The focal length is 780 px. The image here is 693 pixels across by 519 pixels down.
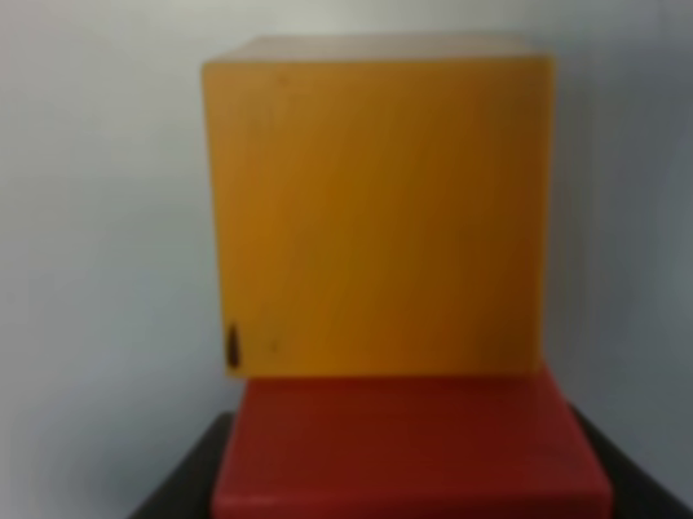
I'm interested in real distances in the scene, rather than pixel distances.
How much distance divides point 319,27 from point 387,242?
1.89 inches

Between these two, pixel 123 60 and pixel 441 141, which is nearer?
pixel 441 141

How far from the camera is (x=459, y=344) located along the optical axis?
0.342 ft

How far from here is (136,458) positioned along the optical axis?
0.503ft

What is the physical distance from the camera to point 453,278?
10.1 centimetres

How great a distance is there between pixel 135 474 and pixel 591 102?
10.9 cm

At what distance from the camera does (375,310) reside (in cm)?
10.3

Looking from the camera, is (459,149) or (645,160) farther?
(645,160)

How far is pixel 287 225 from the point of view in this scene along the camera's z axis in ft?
0.325

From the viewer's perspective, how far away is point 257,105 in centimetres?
9.4

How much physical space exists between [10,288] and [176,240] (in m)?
0.032

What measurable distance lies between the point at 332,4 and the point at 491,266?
55 mm

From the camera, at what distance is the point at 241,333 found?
10.4 centimetres

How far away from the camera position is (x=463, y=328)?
0.339ft

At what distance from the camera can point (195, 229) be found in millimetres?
140

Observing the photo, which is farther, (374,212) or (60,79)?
(60,79)

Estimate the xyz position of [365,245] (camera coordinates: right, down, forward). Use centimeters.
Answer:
(0.2, -0.2, 10.0)

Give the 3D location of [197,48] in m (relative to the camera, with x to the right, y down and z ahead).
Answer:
(-0.025, -0.035, 0.131)

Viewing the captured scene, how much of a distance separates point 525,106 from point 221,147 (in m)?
0.037

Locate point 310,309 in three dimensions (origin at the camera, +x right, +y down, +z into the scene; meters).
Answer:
(-0.005, 0.007, 0.103)
